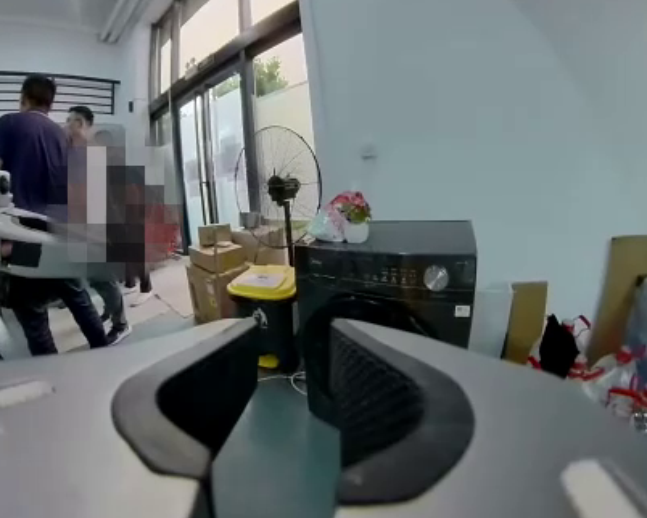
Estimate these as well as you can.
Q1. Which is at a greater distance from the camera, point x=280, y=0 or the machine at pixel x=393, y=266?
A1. Point x=280, y=0 sits farther back.

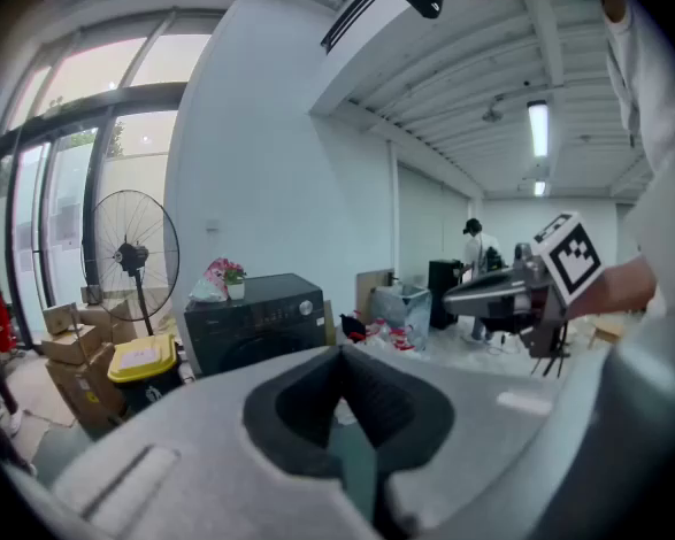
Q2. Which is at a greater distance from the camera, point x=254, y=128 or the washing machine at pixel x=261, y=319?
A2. Point x=254, y=128 sits farther back.

